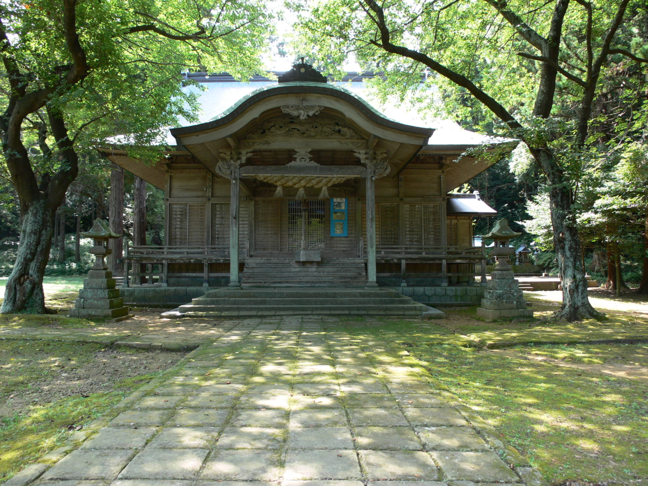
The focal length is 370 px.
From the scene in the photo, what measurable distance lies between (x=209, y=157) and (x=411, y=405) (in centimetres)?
937

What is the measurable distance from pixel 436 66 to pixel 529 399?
7.74m

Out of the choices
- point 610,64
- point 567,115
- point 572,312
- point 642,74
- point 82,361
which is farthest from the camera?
point 567,115

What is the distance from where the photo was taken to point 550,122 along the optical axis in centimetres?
750

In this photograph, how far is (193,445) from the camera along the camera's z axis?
238cm

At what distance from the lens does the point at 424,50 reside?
11203mm

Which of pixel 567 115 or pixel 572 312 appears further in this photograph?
pixel 567 115

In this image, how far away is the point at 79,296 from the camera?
8156 millimetres

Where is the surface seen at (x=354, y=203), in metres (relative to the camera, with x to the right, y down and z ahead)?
(1.07, -1.40, 13.27)

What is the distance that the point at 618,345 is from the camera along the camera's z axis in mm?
5742

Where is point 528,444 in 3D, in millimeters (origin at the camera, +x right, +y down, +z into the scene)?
(1345, 1326, 2459)

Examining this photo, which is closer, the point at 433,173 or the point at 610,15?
the point at 610,15

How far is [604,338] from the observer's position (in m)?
5.95

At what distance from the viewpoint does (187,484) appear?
195 cm

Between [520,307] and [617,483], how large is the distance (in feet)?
22.0

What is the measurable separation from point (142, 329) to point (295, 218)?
23.2 ft

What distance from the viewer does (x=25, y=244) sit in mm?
8250

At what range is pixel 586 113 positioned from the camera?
316 inches

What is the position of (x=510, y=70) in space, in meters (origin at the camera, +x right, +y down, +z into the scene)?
(5.60, -5.20, 11.26)

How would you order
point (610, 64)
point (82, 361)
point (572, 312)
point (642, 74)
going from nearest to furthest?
point (82, 361), point (572, 312), point (642, 74), point (610, 64)

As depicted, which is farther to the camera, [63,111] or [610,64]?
[610,64]

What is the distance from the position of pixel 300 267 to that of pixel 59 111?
7.03m

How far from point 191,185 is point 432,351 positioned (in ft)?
34.6
